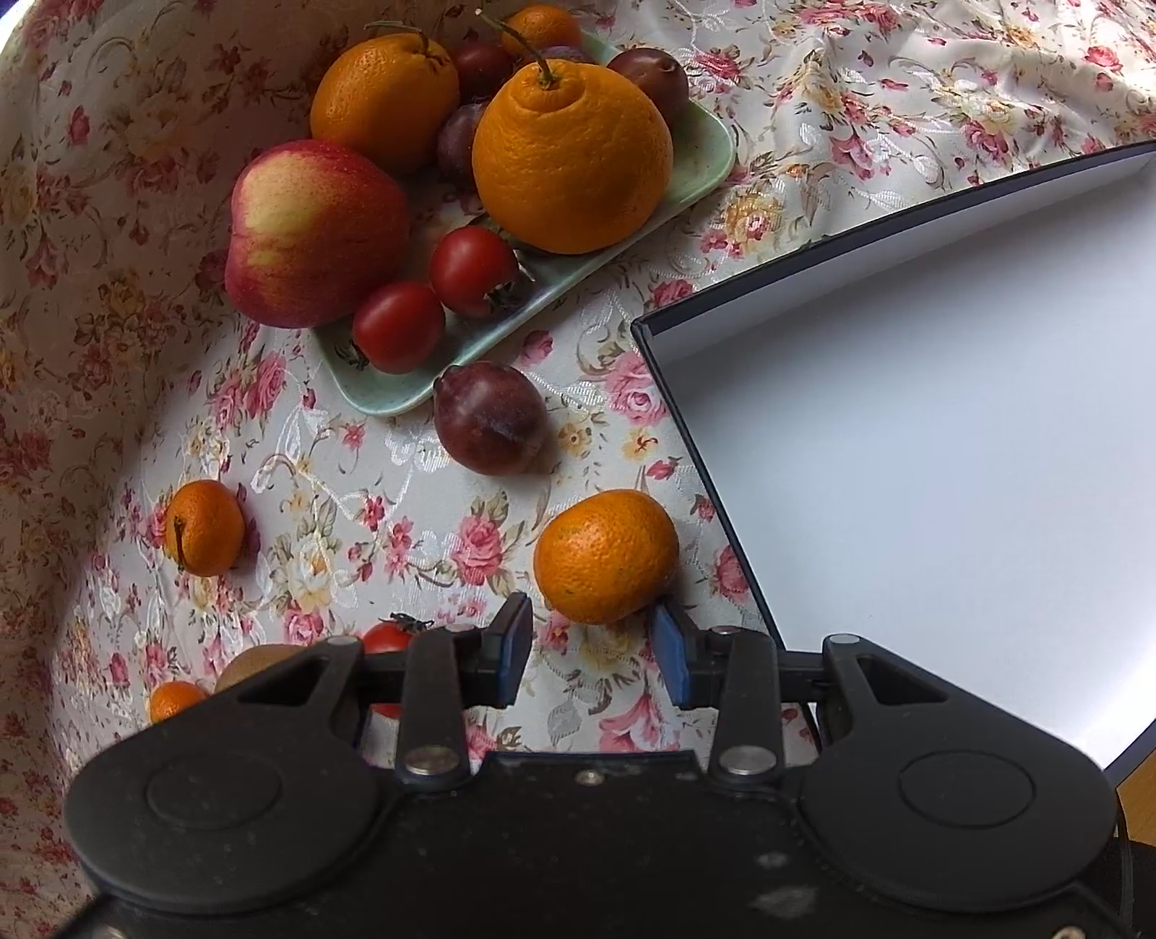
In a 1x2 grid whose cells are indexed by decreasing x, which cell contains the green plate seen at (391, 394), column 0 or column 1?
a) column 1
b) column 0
a
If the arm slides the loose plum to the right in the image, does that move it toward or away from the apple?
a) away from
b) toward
a
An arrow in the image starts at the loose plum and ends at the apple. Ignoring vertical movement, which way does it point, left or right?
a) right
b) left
b
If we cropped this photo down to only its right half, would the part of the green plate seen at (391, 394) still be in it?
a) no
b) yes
a
